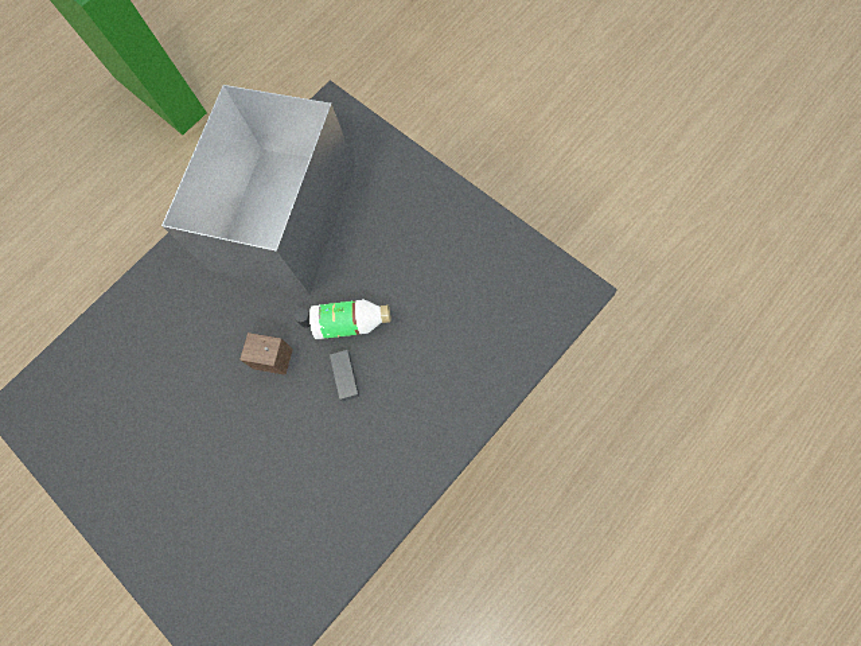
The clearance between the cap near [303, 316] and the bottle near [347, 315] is 1 centimetre.
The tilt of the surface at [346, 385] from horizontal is 1 deg.
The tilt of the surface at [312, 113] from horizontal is 90 deg.
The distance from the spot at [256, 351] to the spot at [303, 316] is 10 centimetres.
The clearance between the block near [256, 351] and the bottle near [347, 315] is 5 centimetres.
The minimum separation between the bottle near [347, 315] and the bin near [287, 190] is 4 centimetres.
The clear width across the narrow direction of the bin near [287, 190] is 19 centimetres.
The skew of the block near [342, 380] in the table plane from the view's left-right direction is 75 deg.
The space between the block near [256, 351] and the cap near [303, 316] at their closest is 4 centimetres.
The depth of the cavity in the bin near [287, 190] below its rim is 19 centimetres.
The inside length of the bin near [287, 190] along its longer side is 27 centimetres.
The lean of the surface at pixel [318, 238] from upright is 0 deg.
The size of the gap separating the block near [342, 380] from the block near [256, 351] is 7 centimetres.
